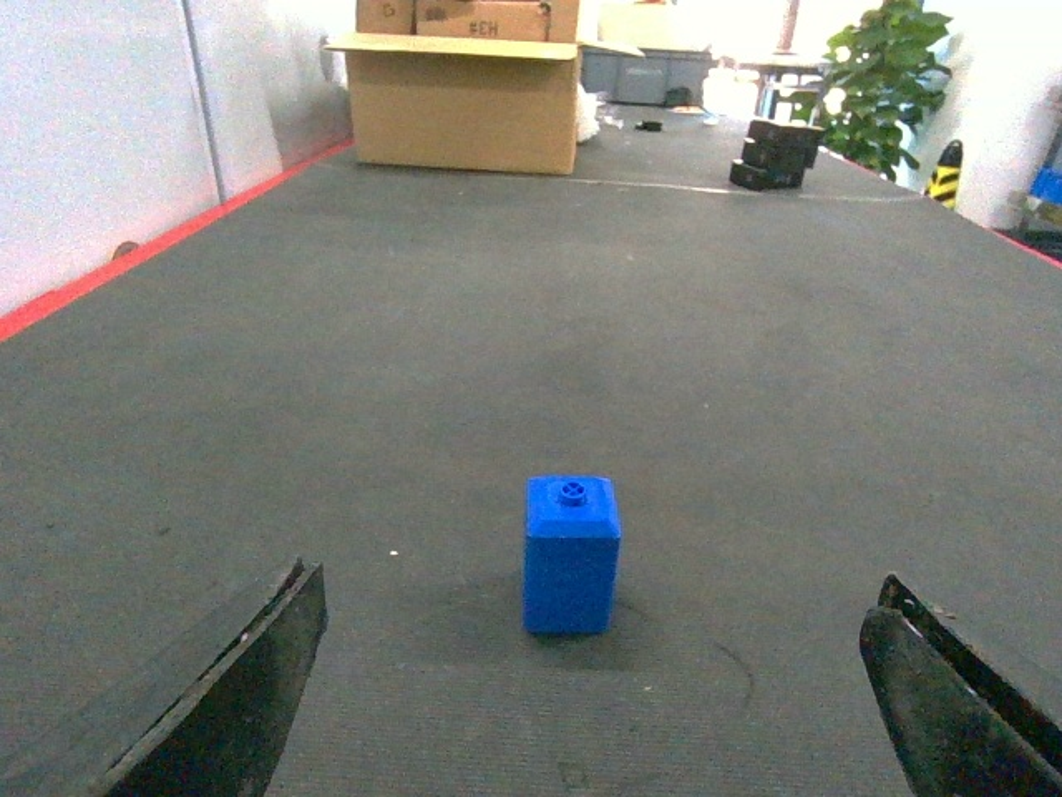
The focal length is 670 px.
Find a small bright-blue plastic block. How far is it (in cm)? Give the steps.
Position in the image: (573, 557)
Opposite edges: (525, 555), (619, 555)
Apparent span = 619 − 525 = 94 px
True span ≈ 4.5 cm
Distance from the camera = focal length × true span / apparent span = 670 × 4.5 / 94 = 32.1 cm
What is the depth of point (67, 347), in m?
0.62
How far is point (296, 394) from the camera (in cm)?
55.7
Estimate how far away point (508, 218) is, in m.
1.08
